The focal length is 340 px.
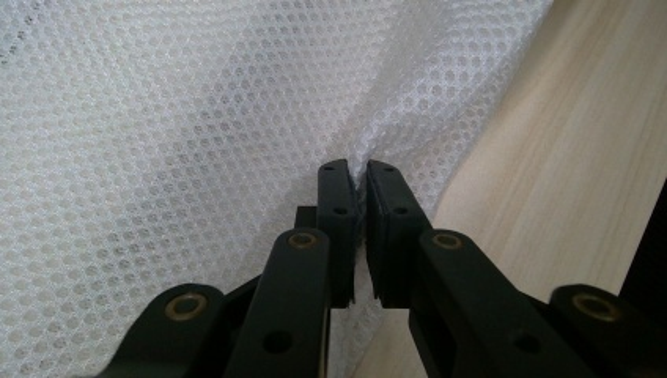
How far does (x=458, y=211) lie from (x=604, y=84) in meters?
0.077

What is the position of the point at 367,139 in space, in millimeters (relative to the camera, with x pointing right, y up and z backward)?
(10, 14, -98)

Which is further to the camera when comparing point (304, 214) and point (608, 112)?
point (608, 112)

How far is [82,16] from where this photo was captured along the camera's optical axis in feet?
0.367

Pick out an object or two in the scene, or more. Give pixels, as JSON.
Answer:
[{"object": "white mesh cloth", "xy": [180, 133]}]

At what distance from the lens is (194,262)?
3.93 inches

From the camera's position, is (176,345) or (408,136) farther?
(408,136)

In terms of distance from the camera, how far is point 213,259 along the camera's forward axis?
100mm

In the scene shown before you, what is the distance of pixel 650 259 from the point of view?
4.89 inches

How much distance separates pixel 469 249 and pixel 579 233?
3.17 inches

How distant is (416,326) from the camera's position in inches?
2.90

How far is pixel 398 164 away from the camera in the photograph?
0.102m

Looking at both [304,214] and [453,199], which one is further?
[453,199]

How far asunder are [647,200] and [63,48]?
0.690 feet

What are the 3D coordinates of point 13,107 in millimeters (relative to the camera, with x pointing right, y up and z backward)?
(-101, 26, -107)

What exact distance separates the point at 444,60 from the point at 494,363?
0.257ft

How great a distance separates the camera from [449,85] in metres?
0.095

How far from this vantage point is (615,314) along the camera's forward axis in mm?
55
